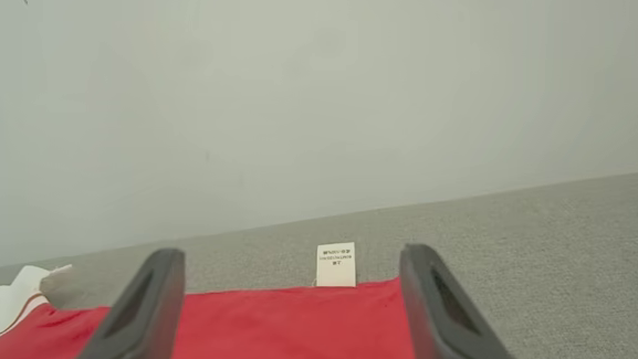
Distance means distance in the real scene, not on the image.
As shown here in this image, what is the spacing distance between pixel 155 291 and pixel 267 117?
549 millimetres

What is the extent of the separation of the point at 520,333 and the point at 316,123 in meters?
0.39

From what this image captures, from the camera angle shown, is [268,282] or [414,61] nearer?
[268,282]

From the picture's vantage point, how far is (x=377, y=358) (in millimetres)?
283

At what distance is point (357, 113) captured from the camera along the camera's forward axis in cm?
62.7

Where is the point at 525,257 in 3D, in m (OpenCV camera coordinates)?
(0.141, 0.053, 0.363)

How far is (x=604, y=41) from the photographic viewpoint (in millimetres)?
591

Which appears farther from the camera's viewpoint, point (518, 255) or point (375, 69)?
point (375, 69)

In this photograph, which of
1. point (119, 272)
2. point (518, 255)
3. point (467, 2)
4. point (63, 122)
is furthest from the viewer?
point (63, 122)

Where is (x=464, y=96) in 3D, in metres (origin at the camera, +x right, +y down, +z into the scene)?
(0.162, -0.092, 0.616)

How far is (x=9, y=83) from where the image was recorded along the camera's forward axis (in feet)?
2.09

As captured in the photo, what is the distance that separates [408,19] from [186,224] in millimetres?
356

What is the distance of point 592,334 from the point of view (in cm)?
28.3

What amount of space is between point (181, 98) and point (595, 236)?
45.5 centimetres

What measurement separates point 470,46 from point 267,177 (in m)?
0.27

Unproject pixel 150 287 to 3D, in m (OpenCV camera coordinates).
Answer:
(-0.030, 0.019, 0.094)

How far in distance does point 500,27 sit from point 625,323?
1.275ft

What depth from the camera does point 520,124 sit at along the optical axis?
62.2 cm

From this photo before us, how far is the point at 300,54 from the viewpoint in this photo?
612 millimetres

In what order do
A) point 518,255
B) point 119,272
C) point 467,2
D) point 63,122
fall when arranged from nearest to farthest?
point 518,255 < point 119,272 < point 467,2 < point 63,122

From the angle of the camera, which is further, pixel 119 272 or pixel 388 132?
pixel 388 132

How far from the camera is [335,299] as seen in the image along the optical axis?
342 mm

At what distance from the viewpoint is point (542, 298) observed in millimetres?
317
